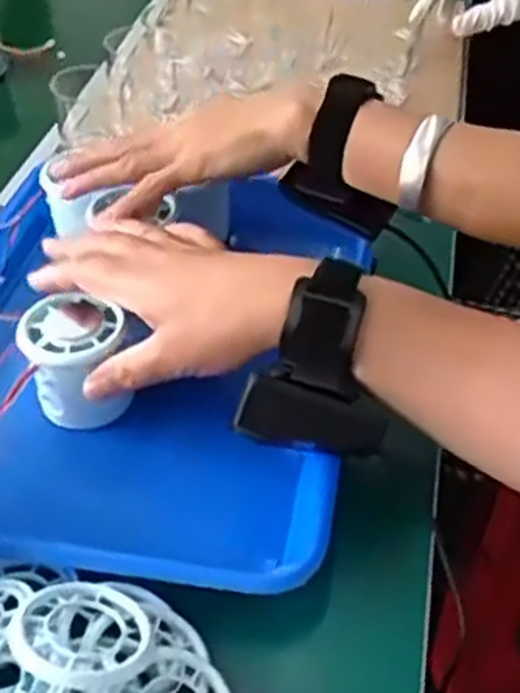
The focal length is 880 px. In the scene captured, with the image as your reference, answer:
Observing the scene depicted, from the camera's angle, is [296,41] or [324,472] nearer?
[324,472]

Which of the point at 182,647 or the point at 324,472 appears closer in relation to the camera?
the point at 182,647

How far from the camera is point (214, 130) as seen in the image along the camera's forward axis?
53.2cm

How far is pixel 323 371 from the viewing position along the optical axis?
1.389 ft

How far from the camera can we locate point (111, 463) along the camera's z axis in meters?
0.510

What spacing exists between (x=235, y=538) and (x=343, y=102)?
10.35 inches

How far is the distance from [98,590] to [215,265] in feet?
0.538

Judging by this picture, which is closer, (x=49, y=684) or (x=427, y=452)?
(x=49, y=684)

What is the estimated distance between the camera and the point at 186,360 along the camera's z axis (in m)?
0.434

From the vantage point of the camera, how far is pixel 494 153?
48.0 centimetres

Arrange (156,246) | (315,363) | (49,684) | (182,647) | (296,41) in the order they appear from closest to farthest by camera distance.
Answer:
(49,684) → (182,647) → (315,363) → (156,246) → (296,41)

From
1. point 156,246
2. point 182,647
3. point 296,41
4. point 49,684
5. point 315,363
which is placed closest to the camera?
point 49,684

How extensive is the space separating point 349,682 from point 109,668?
0.416 feet

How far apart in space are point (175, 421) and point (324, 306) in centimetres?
13.9

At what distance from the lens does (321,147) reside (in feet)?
1.710

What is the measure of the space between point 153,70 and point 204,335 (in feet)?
1.411

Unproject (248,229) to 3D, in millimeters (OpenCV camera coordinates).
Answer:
(-8, -86, 651)

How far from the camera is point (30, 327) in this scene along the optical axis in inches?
18.68

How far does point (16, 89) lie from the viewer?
0.851m

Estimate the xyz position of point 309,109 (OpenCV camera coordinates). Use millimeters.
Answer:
(29, -139, 512)

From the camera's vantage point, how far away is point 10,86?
849 millimetres

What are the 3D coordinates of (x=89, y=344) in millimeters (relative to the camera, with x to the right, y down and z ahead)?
(-88, -1, 465)

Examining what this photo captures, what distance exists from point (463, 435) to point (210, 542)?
174mm
